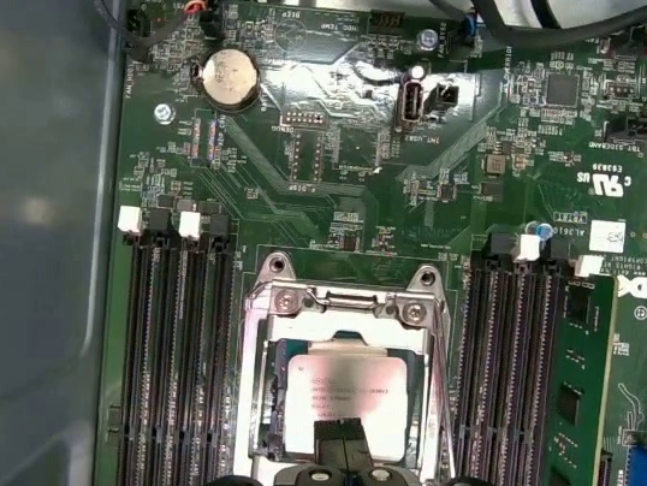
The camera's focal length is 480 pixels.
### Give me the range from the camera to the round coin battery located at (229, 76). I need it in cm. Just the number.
16.9

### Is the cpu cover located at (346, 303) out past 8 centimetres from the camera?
Yes.

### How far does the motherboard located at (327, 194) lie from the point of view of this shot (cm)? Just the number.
17.7

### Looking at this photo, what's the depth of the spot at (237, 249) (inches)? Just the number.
7.0

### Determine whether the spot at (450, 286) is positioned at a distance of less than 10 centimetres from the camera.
No.

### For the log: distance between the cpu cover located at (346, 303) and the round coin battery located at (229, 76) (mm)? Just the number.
91

